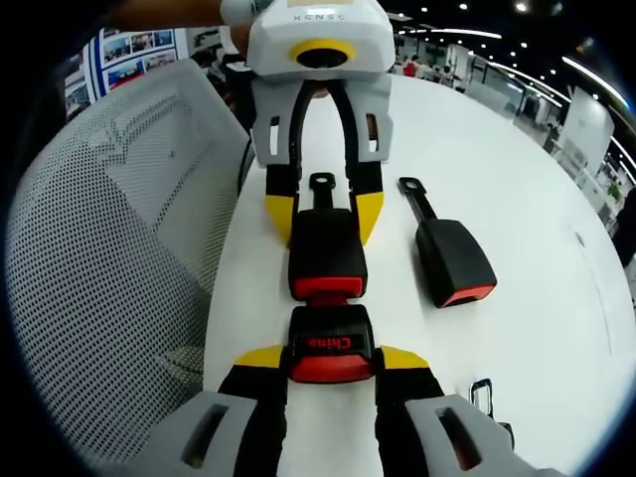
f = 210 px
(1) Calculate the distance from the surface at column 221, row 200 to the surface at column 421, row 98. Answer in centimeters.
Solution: 75.9 centimeters
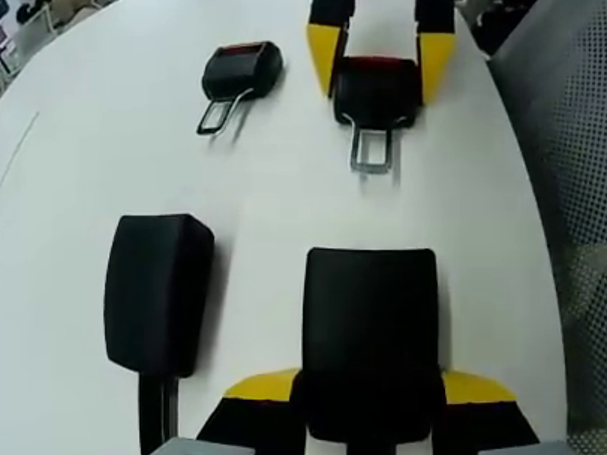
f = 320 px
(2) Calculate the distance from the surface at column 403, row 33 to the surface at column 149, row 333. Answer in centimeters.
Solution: 27.4 centimeters
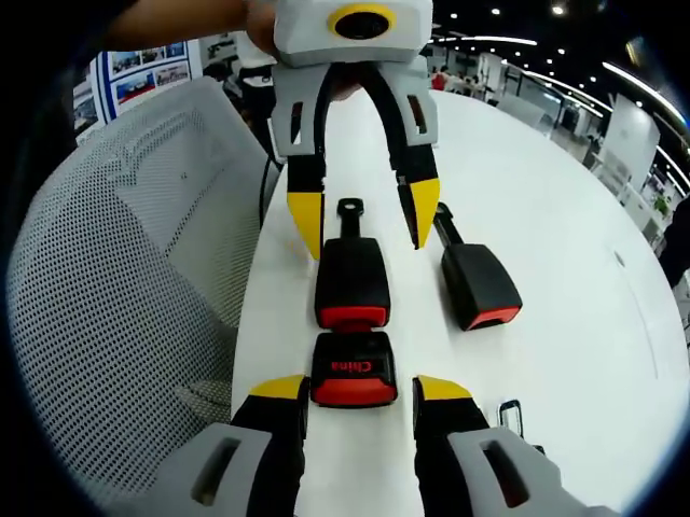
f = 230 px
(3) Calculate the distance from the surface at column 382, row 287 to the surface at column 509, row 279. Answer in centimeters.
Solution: 10.8 centimeters
